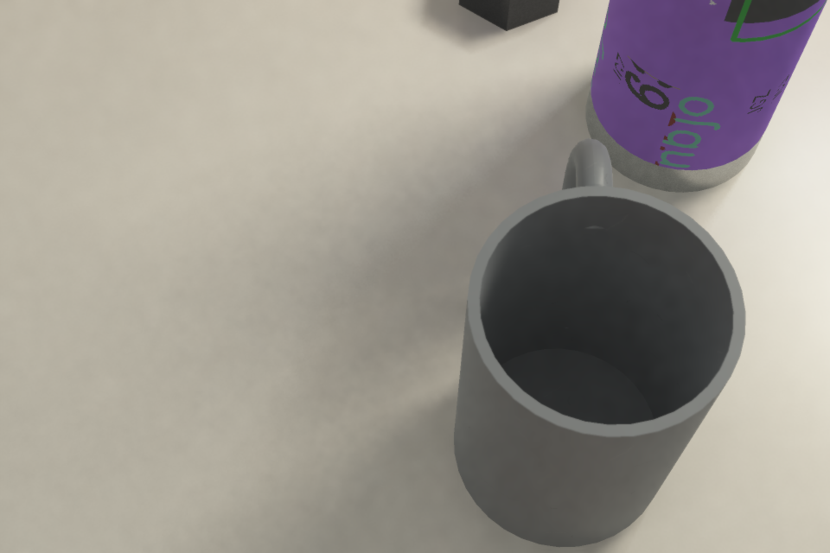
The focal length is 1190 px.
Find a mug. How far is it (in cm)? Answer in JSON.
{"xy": [590, 350], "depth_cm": 39.1}
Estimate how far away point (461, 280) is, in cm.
41.1
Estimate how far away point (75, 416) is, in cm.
38.8
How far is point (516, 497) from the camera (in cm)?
33.9
